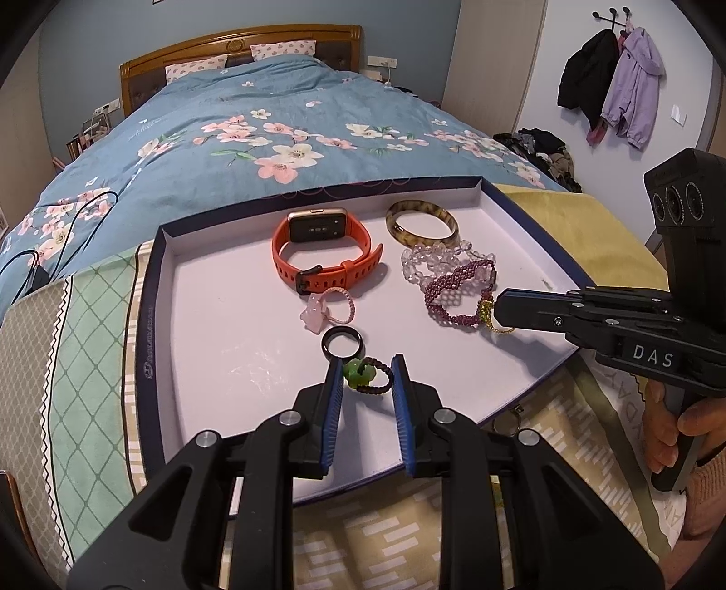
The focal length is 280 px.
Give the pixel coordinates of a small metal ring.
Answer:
(508, 420)

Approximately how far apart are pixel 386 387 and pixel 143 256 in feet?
0.695

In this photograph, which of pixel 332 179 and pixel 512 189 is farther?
pixel 332 179

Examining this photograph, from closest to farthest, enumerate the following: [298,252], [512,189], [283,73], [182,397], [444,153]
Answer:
[182,397] < [298,252] < [512,189] < [444,153] < [283,73]

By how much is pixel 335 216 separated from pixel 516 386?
0.537 ft

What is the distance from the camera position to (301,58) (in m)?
1.261

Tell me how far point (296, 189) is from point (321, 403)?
0.353 metres

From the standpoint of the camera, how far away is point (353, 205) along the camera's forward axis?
22.0 centimetres

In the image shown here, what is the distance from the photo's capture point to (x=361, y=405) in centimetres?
13.1

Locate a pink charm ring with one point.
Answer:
(326,309)

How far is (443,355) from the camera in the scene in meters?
0.155

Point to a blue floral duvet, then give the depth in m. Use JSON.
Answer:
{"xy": [272, 136], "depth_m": 0.491}

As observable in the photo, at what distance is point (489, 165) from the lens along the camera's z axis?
1.946 ft

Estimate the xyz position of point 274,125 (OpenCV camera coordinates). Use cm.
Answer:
(-22.9, -42.2, 58.8)

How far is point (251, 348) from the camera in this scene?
14.4 cm

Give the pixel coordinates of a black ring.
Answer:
(342, 345)

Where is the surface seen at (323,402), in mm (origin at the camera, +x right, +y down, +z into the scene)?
(-14, 38, 90)

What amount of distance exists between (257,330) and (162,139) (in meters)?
0.710

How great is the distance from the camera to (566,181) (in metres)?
1.205

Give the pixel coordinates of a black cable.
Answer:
[36, 280]

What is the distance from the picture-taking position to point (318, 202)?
0.207m

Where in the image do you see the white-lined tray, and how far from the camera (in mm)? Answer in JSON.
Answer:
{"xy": [149, 318], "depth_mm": 121}

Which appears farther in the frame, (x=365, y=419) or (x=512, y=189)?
(x=512, y=189)
